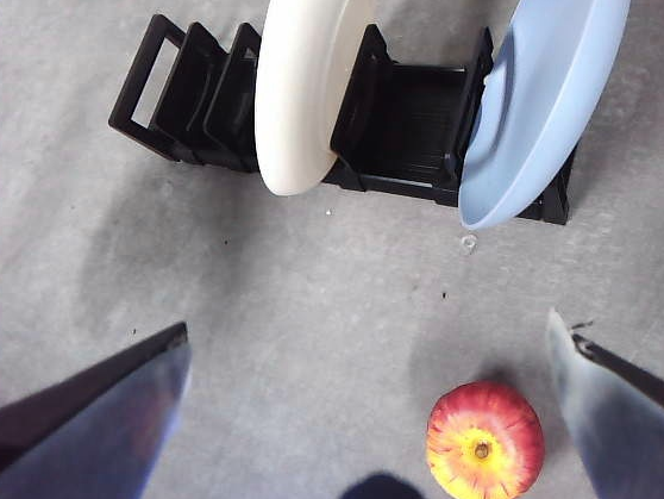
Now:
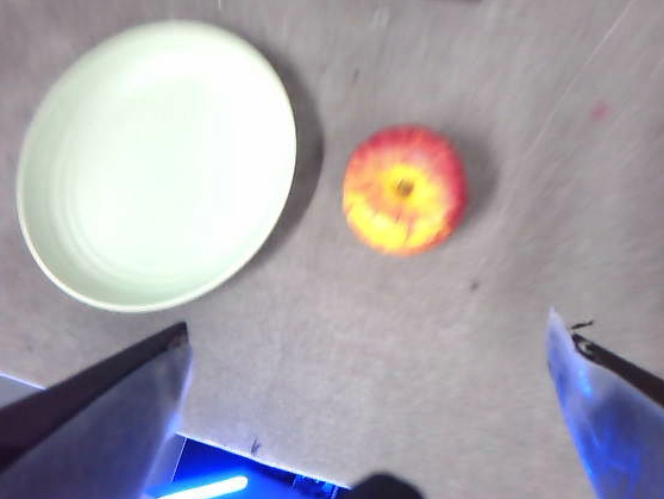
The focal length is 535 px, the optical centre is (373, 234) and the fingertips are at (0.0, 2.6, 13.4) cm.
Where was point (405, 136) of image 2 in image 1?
[483, 400]
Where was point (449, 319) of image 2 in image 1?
out of view
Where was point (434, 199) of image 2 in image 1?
[511, 468]
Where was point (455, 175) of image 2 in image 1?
[530, 445]
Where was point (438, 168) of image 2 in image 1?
[515, 438]
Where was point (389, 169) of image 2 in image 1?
[467, 432]
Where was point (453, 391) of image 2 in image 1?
out of view
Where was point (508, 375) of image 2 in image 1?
out of view
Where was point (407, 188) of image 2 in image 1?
[485, 448]
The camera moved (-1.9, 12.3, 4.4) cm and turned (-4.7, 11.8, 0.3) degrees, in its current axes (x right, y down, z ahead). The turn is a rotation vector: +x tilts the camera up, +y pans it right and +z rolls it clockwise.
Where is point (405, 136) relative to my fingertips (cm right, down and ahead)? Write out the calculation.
In image 1: (483, 400)
Lens distortion: small
Corrected for the turn = (483, 400) rotated by (4.7, -11.8, -0.3) degrees = (371, 350)
Shift in y = 350 - 136 = 214 px
Pixels from centre = 350 - 234 = 116 px
Depth = (focal length × move down - pixels from centre × move ahead) / shift = (535 × 12.3 - 116 × 4.4) / 214 = (6580.5 - 510.4) / 214 = 6070.1 / 214 = 28.4 cm
Right of the camera = (x - centre x) × depth / focal length = (405 - 373) × 28.4 / 535 = 1.7 cm
Down from the camera = (y - centre y) × depth / focal length = (136 - 234) × 28.4 / 535 = -5.2 cm
Offset = (right, down, depth) - fingertips = (1.7, -5.2, 28.4) - (0.0, 2.6, 13.4) = (1.7, -7.8, 15.0) cm
If I closed now, would that point be between the fingertips? no
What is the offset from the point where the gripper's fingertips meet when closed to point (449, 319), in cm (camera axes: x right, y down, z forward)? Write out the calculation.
In image 1: out of view, so can't triangulate
Estimated depth ≈ 32.0 cm
Right of the camera = (x - centre x) × depth / focal length = (449 - 373) × 32.0 / 535 = 4.5 cm
Down from the camera = (y - centre y) × depth / focal length = (319 - 234) × 32.0 / 535 = 5.1 cm
Offset = (right, down, depth) - fingertips = (4.5, 5.1, 32.0) - (0.0, 2.6, 13.4) = (4.5, 2.5, 18.6) cm
If I closed now, would that point be between the fingertips? no
